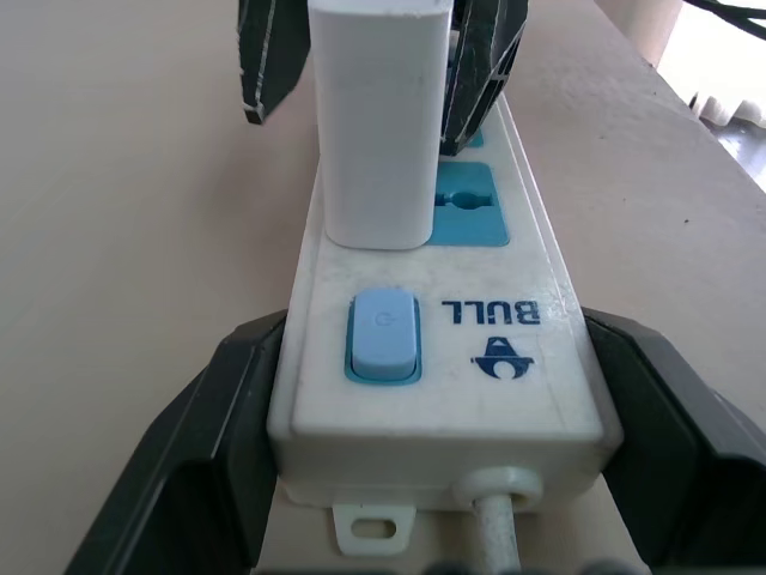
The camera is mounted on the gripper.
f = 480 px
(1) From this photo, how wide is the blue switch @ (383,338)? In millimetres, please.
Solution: Around 12 millimetres across.
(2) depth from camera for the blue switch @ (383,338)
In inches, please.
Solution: I'd estimate 3.2 inches.
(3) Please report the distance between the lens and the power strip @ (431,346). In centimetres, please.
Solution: It's 8.5 centimetres away.
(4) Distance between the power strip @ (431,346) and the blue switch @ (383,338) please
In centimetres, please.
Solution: It's about 0.9 centimetres.
